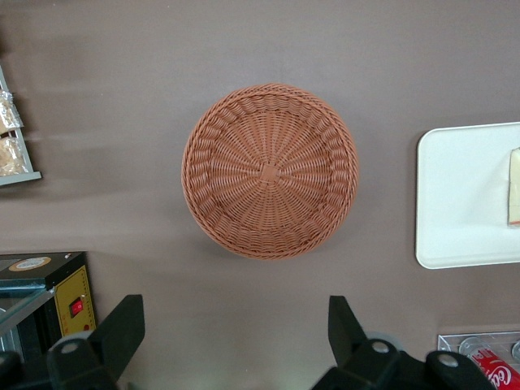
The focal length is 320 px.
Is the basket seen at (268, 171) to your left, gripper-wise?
nope
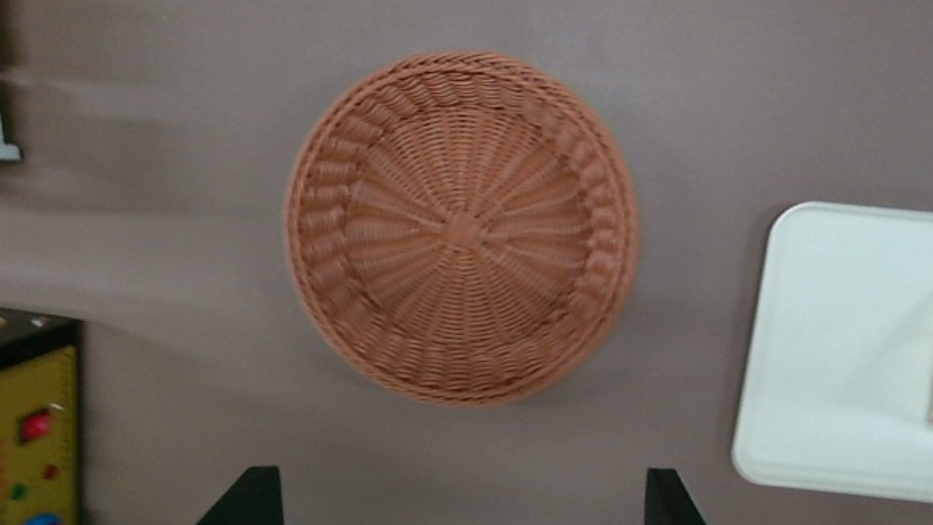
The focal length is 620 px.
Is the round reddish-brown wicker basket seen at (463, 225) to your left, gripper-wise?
yep
